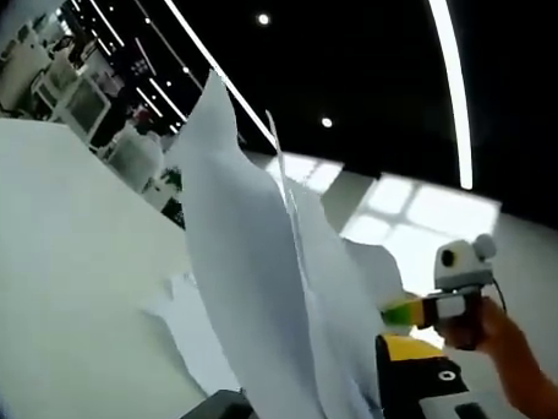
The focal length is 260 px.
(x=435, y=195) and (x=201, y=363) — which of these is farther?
(x=435, y=195)

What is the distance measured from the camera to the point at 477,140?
214.2cm

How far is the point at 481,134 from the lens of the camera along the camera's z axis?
2048mm

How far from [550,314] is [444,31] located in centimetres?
255.9

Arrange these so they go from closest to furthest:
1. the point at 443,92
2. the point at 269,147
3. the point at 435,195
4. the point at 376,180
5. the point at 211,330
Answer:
the point at 211,330 → the point at 443,92 → the point at 435,195 → the point at 376,180 → the point at 269,147

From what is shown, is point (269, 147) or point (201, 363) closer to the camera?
point (201, 363)

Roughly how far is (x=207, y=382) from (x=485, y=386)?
234.2cm

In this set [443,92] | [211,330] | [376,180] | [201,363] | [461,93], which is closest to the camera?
[201,363]

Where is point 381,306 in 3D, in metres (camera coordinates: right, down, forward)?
(0.096, 0.097, 0.226)

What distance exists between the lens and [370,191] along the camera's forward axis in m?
3.363

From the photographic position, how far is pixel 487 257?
0.246m

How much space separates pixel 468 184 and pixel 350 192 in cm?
167.1

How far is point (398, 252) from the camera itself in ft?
8.655

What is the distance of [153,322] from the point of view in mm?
215

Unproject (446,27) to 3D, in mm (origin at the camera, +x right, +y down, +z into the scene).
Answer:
(972, -1216, 1097)

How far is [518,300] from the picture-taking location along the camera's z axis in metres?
1.484

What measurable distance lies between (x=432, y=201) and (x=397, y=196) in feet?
1.586

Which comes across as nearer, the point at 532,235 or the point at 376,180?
the point at 532,235

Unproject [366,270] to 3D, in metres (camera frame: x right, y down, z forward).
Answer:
(0.083, 0.059, 0.235)

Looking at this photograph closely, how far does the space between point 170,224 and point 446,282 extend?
0.849 meters

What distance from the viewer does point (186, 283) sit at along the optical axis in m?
0.413

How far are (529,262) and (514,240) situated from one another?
0.312m

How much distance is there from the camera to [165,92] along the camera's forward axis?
5.906 metres
